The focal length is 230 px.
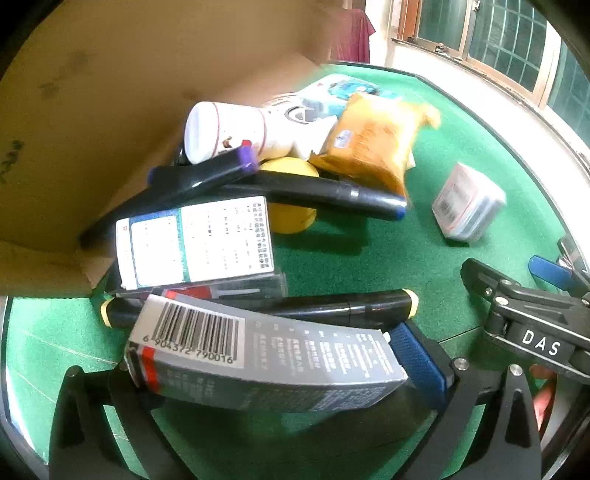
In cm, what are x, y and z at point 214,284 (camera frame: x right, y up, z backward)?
(-3.5, -1.5, -9.4)

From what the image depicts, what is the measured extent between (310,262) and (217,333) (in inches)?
3.15

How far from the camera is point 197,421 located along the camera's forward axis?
8.4 centimetres

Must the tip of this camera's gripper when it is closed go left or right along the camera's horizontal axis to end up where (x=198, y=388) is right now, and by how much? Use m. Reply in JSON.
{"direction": "left", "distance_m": 0.030}

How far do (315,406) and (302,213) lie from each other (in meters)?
0.105

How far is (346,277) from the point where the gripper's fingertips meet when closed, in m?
0.036

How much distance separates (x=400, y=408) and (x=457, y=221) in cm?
12.1

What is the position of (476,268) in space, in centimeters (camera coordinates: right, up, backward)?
(11.3, -1.2, -10.8)

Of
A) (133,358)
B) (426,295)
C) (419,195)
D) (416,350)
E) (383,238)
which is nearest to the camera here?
(133,358)

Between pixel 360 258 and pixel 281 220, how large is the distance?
0.179 ft

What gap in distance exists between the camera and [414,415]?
0.275 feet

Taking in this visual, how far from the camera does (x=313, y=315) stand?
9.6 cm

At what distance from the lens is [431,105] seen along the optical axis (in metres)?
0.322

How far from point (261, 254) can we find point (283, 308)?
0.082 ft

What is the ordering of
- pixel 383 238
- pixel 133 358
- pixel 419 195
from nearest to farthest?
pixel 133 358
pixel 383 238
pixel 419 195

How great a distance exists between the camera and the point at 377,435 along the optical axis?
0.263 feet

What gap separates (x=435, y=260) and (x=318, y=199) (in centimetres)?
9.5

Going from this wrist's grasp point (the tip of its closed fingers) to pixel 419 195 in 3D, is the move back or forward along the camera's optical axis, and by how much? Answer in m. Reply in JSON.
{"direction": "forward", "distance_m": 0.041}

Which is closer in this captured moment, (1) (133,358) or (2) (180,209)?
(1) (133,358)

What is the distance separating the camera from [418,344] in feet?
0.264

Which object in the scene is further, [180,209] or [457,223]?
[457,223]

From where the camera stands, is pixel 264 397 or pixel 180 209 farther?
pixel 180 209

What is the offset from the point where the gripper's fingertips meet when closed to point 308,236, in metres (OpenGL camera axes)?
(0.009, 0.043, -0.017)

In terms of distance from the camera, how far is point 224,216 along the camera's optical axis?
3.86 inches

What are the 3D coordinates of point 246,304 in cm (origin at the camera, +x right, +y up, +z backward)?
(-2.2, -2.5, -9.8)

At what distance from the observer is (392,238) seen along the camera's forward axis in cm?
14.7

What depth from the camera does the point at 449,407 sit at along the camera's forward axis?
44 millimetres
